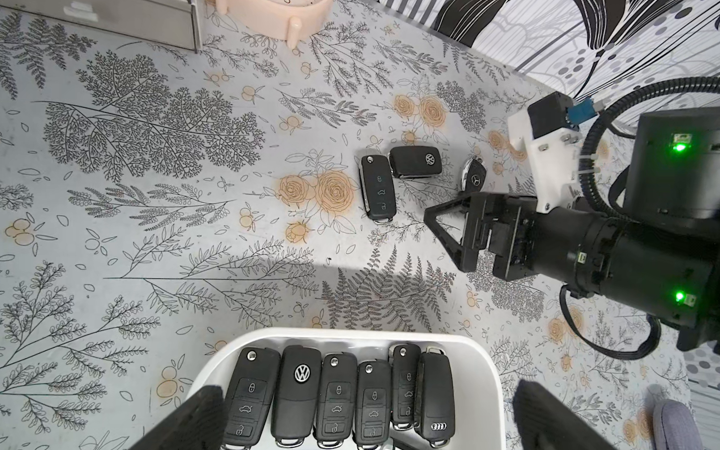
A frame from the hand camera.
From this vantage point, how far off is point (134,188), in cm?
About 24.3 cm.
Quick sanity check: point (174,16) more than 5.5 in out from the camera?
Yes.
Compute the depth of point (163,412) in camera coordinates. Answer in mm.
About 223 mm.
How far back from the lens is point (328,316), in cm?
About 28.3 cm.
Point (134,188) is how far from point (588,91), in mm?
About 696 mm.
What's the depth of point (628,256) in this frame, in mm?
About 203 mm.
